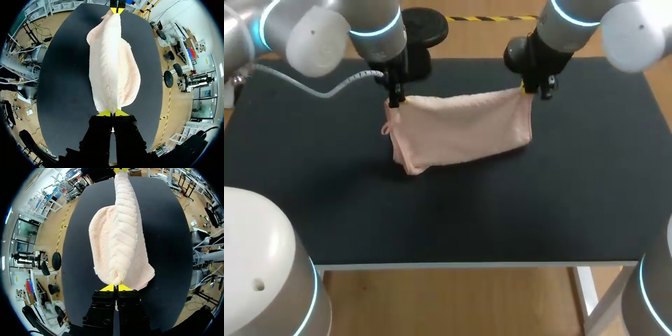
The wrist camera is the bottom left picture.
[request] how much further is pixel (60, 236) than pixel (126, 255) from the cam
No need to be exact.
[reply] 130 cm
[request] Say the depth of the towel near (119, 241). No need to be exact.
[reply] 11 cm
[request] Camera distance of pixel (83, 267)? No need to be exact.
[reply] 31 cm
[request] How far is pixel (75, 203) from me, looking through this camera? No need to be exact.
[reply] 144 cm
